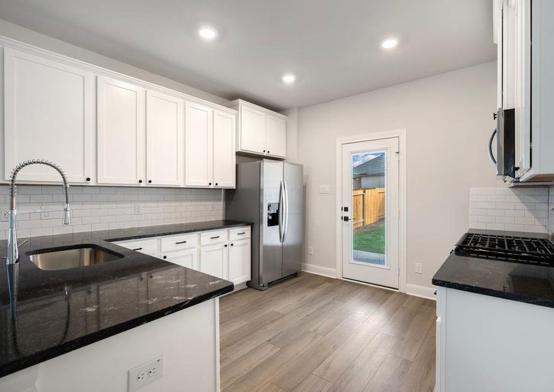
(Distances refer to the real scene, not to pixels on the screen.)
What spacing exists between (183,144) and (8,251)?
82.0 inches

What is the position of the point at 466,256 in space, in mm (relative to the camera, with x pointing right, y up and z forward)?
(1151, -367, 1690)

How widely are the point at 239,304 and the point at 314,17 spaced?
2968mm

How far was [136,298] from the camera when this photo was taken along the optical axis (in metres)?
1.00

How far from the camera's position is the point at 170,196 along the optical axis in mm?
3502

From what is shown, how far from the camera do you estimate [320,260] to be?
14.3ft

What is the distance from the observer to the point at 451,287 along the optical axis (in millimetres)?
1235

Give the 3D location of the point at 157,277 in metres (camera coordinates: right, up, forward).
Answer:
(-0.54, -0.37, 1.25)

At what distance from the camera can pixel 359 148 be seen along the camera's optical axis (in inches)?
156

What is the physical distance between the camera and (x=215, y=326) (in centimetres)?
113

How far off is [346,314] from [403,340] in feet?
2.10

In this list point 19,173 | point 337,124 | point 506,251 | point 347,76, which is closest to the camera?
point 506,251

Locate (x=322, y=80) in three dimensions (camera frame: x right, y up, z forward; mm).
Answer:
(573, 1446, 3488)

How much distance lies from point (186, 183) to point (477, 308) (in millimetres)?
2939

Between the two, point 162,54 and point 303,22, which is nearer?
point 303,22

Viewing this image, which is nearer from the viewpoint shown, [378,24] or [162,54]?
[378,24]

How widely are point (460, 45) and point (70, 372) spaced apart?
358 centimetres

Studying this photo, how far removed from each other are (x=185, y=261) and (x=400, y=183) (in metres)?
2.79

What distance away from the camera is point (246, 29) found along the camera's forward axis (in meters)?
2.40

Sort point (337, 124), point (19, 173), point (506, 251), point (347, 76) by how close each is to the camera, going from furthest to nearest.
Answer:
point (337, 124)
point (347, 76)
point (19, 173)
point (506, 251)

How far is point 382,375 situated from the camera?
1.99 m

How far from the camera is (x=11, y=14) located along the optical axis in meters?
2.21

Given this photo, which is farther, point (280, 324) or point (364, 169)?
point (364, 169)
